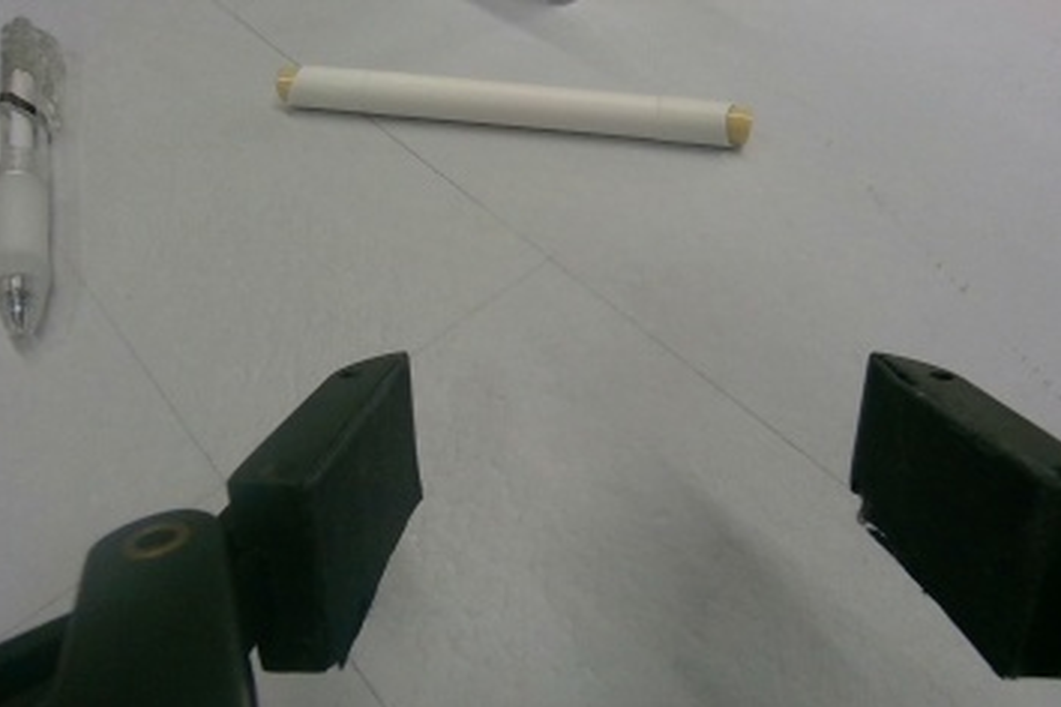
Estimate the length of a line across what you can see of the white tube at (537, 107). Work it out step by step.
True size ≈ 14.6 cm
Edge pixels: (277, 83), (751, 127)
Apparent size = √((751 - 277)² + (127 - 83)²) = 476 px
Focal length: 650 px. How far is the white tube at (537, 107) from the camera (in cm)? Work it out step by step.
Depth = focal length · true size / apparent size = 650 · 14.6 / 476 = 19.9 cm
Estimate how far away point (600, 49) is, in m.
0.232
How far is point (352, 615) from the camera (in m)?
0.073
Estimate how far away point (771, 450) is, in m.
0.141
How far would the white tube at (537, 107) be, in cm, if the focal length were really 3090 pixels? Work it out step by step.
Depth = focal length · true size / apparent size = 3090 · 14.6 / 476 = 94.8 cm
